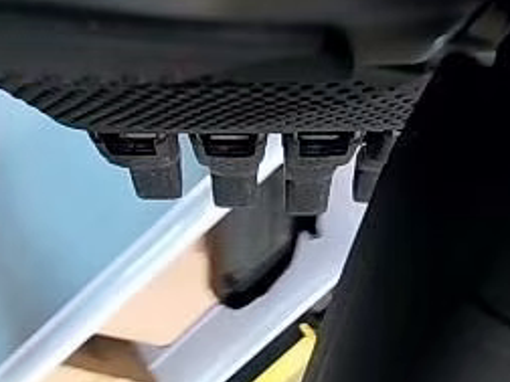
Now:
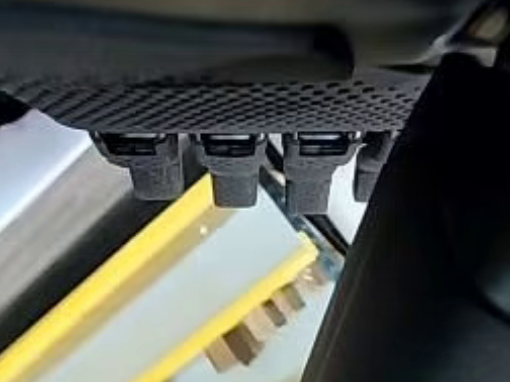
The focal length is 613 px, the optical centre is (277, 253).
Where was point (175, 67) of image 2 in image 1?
on the gripper
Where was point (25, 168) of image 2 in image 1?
[252, 334]
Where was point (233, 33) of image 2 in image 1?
on the gripper
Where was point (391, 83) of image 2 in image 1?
on the gripper
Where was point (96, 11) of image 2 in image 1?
on the gripper
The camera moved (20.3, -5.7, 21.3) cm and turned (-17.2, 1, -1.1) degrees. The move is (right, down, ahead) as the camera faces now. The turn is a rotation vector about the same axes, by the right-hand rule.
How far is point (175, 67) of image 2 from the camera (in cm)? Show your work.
Match in image 1: it moves with the camera, so can't triangulate
Depth: about 6.1 cm
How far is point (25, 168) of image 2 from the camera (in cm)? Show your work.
Match in image 1: (252, 334)
Lens distortion: small
Corrected for the turn = (252, 334) rotated by (17.2, -1, 1.1) degrees = (241, 148)
Disparity in x = 241 - 25 = 216 px
Pixels from centre = 241 - 277 = -36 px
Depth = (focal length * move right - pixels from centre * move ahead) / disparity = (613 * 20.3 - (-36) * 21.3) / 216 = (12443.9 - (-766.8)) / 216 = 13210.7 / 216 = 61.2 cm
